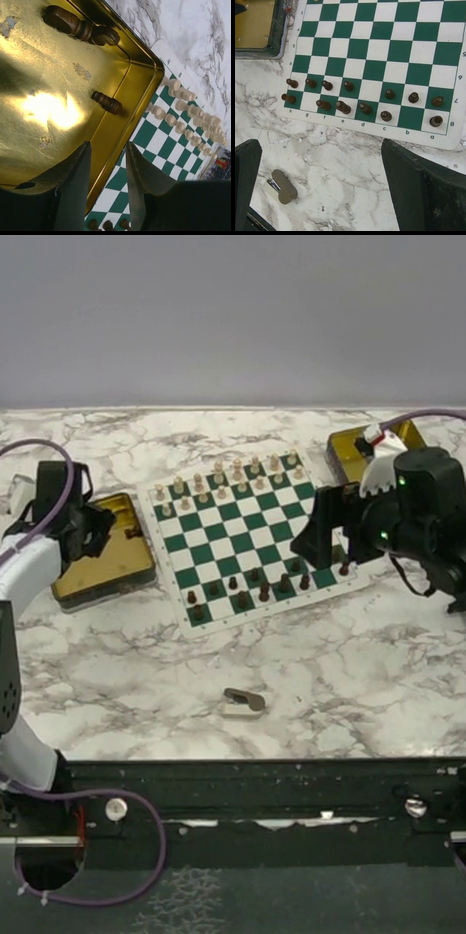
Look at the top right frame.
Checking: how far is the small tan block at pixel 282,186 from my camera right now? ~369 millimeters.
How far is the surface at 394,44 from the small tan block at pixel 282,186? ~323 millimeters.
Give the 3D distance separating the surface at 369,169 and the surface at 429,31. ~251 millimeters.
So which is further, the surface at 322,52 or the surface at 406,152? The surface at 322,52.
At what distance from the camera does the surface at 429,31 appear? ~364 millimeters.
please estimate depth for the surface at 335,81 ~394 millimeters.
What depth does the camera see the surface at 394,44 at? ~375 millimeters.
